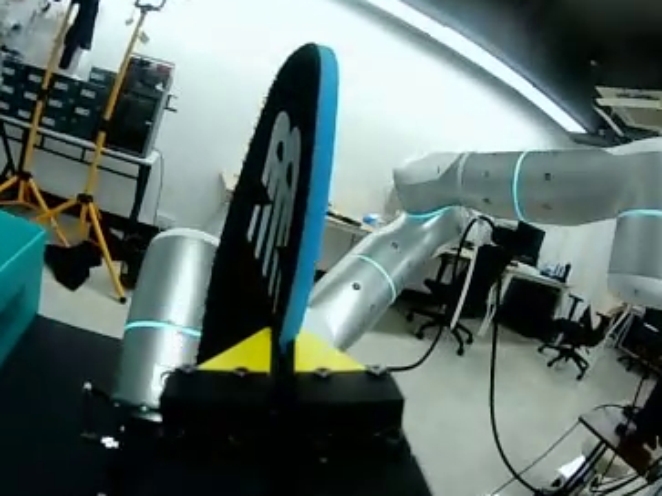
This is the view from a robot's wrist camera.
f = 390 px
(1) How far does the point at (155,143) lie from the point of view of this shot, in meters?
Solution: 2.612 meters
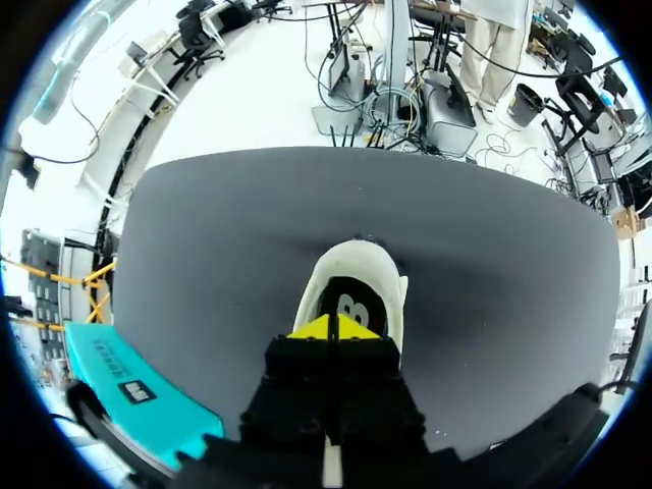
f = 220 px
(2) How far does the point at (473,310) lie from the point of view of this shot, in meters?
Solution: 0.190 meters
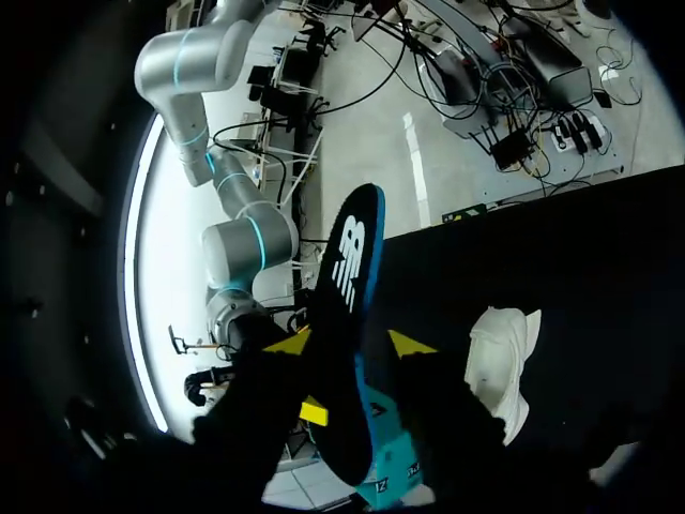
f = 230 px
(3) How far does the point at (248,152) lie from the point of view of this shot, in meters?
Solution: 2.695 meters
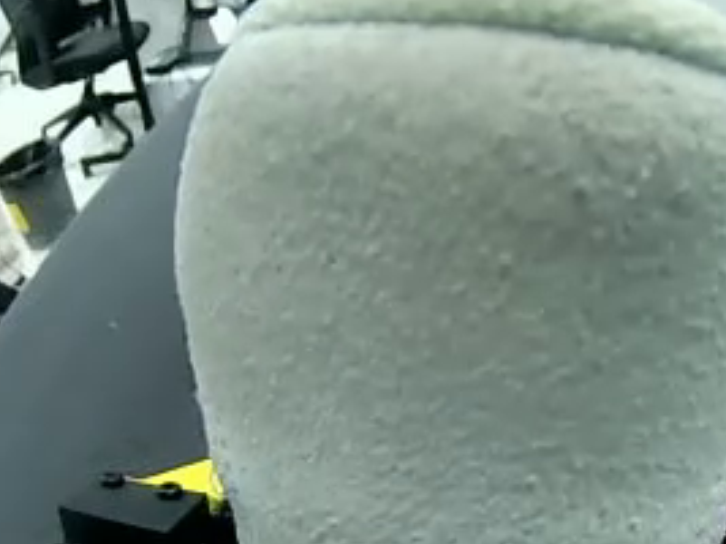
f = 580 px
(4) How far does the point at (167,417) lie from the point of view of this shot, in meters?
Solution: 0.160 meters
